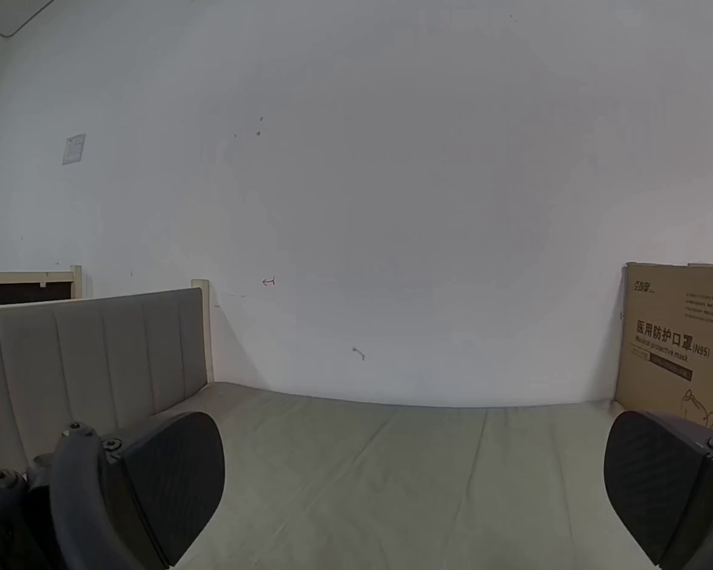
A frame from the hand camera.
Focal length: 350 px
Question: Is it the spot at (594, 490) or the spot at (465, 9) that's farther from the camera?
Answer: The spot at (465, 9)

Question: For this image, determine the depth of the spot at (544, 519).
Answer: 493 millimetres

Question: The spot at (135, 308) from the spot at (639, 196), distance?
Answer: 1675 millimetres

Question: The spot at (236, 96) or the spot at (639, 196): which one is nearer the camera?
Answer: The spot at (639, 196)

Question: Has the spot at (538, 38) got more than 450 millimetres of space between it and the camera?
Answer: Yes

Question: Guess how far the spot at (135, 308) is from the lens.
Answer: 886 millimetres

Question: Length of the straight line joining the spot at (594, 490) and the spot at (538, 38)?
Answer: 1443 millimetres

